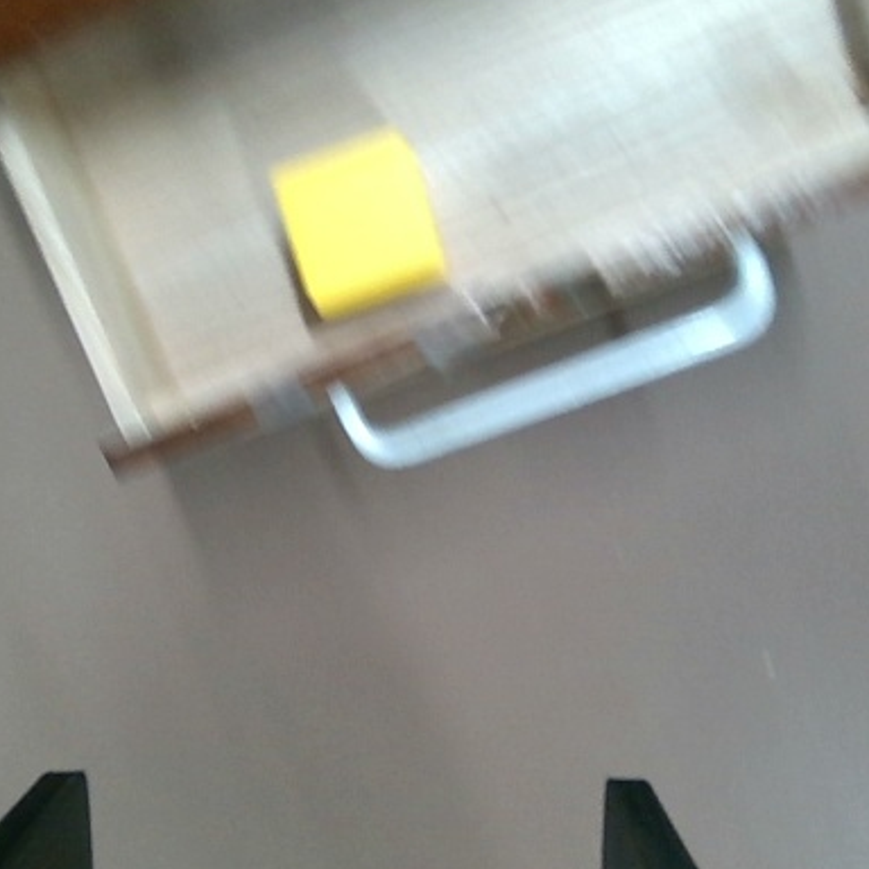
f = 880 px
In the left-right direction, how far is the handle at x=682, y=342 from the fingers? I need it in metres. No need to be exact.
0.12 metres right
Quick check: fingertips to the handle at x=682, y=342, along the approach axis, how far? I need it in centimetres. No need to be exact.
20 centimetres
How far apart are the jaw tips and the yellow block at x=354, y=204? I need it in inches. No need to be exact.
8 inches
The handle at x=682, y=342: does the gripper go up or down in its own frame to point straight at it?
up
